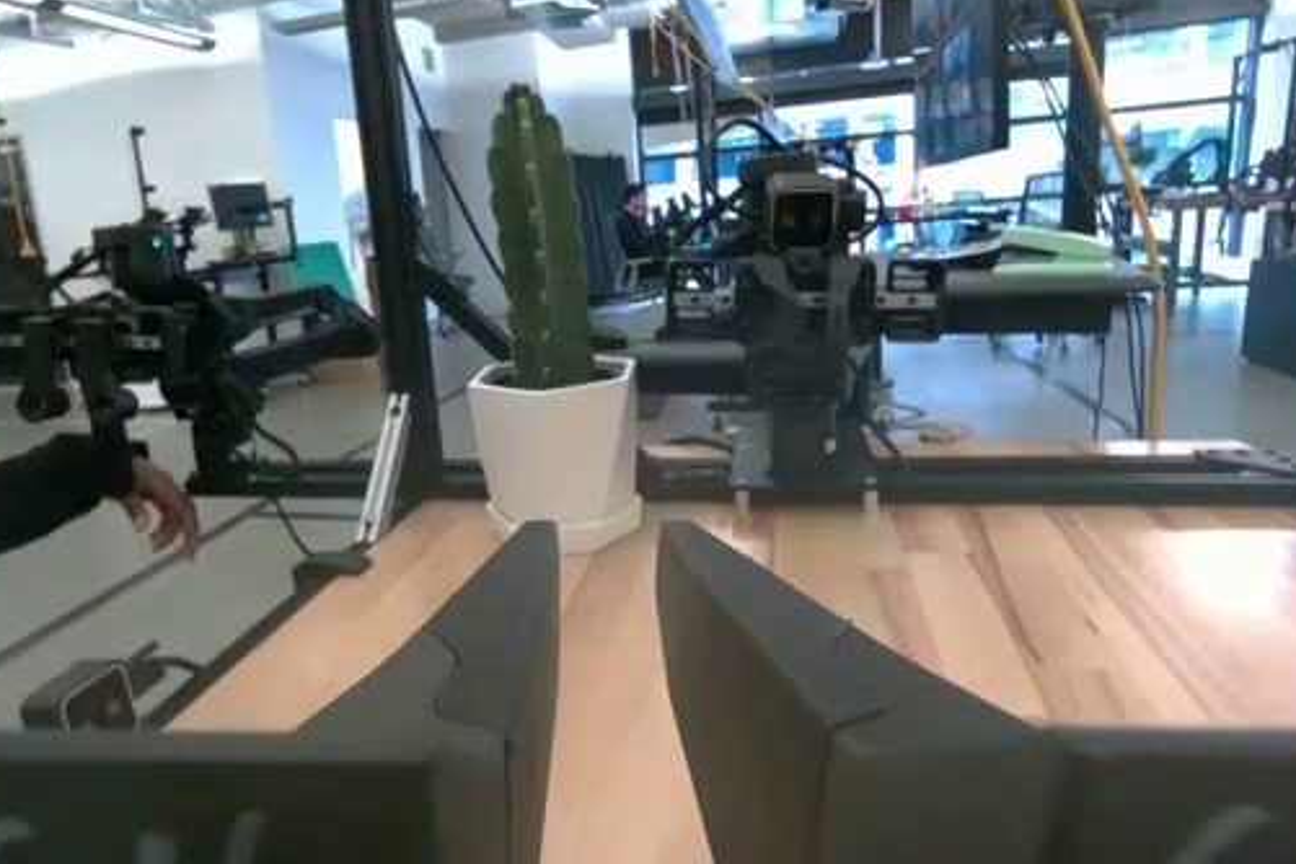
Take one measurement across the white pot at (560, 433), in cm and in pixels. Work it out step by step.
Physical size ~ 12.6 cm
Edge pixels: (479, 460), (634, 453)
Size in pixels = sqrt((634 - 479)**2 + (460 - 453)**2) = 155 px
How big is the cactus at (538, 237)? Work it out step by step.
Physical size ~ 22.8 cm
Edge pixels: (521, 85), (555, 386)
Size in pixels = sqrt((555 - 521)**2 + (386 - 85)**2) = 303 px
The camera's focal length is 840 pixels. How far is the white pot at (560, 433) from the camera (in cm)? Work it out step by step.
Distance = focal length * physical size / size in pixels = 840 * 12.6 / 155 = 68.3 cm
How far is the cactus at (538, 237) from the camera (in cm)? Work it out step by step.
Distance = focal length * physical size / size in pixels = 840 * 22.8 / 303 = 63.2 cm
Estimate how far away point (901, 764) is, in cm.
5.3
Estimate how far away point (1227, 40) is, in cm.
476.9
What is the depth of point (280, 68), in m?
5.28
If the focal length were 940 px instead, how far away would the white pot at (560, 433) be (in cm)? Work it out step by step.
Distance = focal length * physical size / size in pixels = 940 * 12.6 / 155 = 76.4 cm
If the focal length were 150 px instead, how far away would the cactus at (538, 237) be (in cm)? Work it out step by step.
Distance = focal length * physical size / size in pixels = 150 * 22.8 / 303 = 11.3 cm
